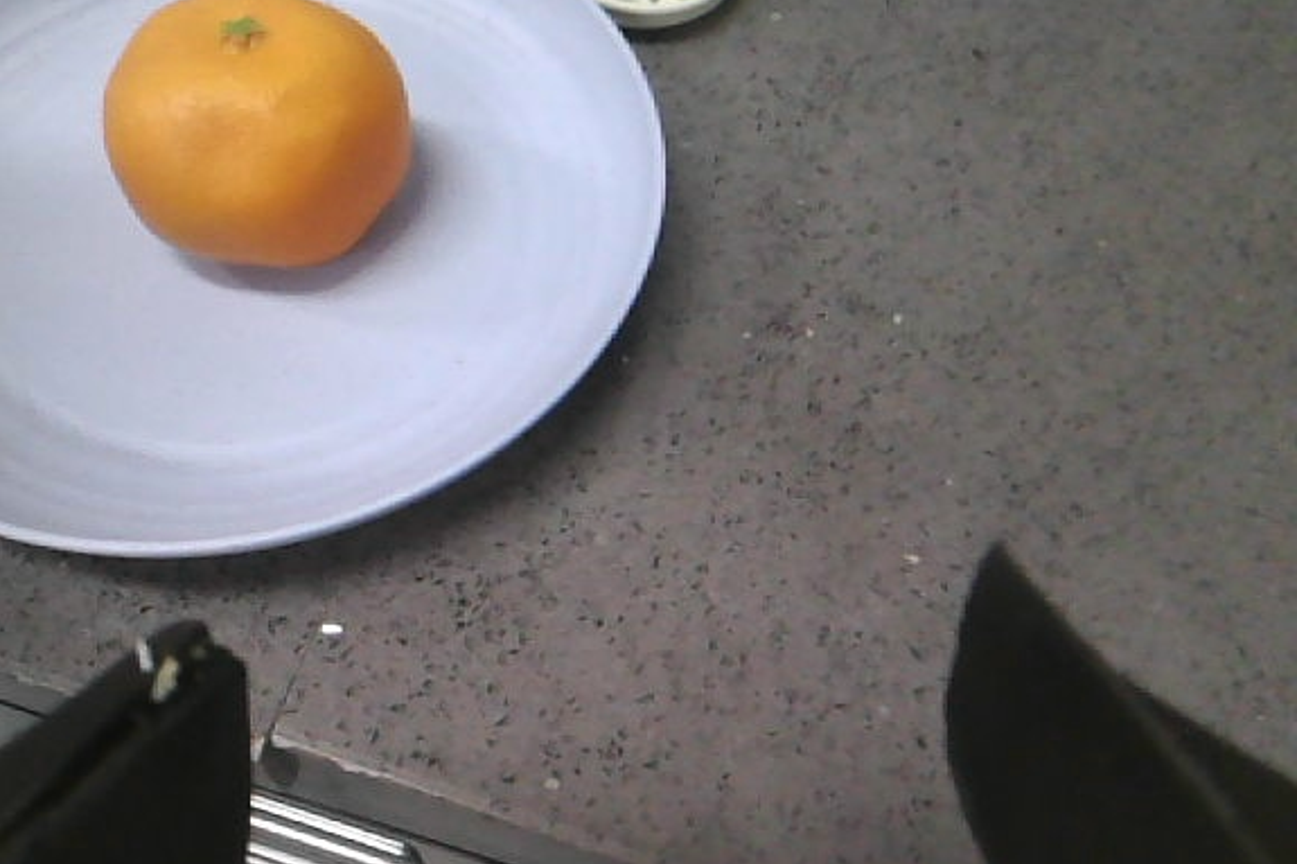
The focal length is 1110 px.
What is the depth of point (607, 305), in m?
0.273
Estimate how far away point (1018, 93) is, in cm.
35.5
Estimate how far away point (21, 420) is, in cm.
27.2
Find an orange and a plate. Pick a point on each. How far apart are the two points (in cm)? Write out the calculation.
Orange: pixel (256, 109), depth ≈ 25.4 cm
Plate: pixel (71, 386), depth ≈ 28.0 cm
Difference across the image ≈ 8.3 cm
Depth difference = 28.0 - 25.4 = 2.6 cm
Distance = √(difference across the image² + depth difference²) = √(8.3² + 2.6²) = 8.7 cm
